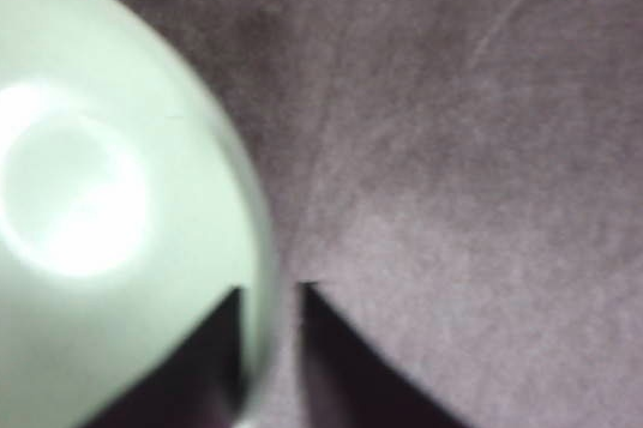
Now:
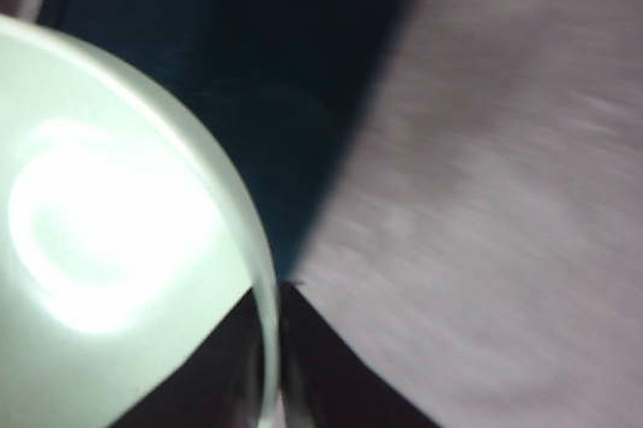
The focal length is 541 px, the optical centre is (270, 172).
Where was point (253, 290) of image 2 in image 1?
on the gripper
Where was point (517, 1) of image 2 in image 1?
out of view
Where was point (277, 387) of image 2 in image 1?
on the gripper
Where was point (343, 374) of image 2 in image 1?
on the gripper
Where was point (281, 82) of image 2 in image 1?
out of view
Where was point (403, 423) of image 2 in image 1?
on the gripper
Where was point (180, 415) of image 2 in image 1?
on the gripper
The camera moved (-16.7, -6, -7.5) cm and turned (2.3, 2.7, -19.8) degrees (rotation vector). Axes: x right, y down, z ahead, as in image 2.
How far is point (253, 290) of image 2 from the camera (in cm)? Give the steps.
Same point in image 1: it moves with the camera, so can't triangulate
Estimated depth ≈ 11.8 cm
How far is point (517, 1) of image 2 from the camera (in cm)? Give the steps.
Same point in image 1: out of view, so can't triangulate
Estimated depth ≈ 22.4 cm
